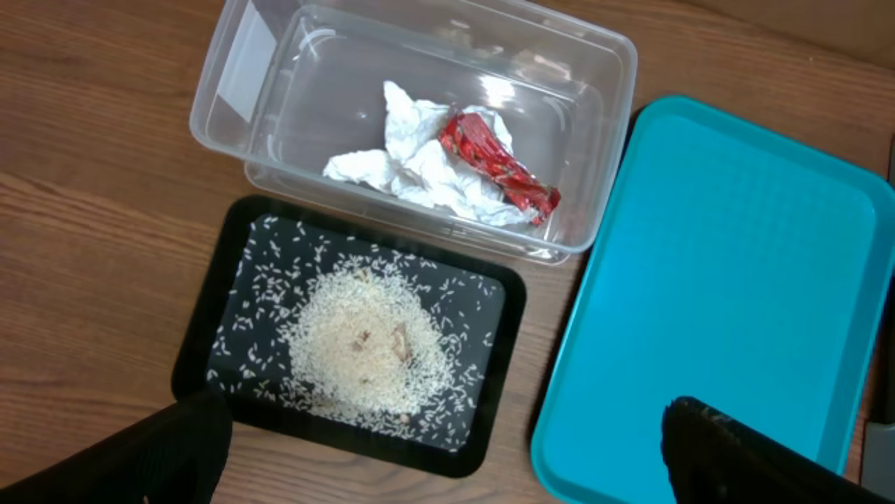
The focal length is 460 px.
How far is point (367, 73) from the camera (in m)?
0.45
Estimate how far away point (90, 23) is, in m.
0.43
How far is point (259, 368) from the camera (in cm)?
41.2
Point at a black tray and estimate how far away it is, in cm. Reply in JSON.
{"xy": [259, 412], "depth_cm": 40.8}
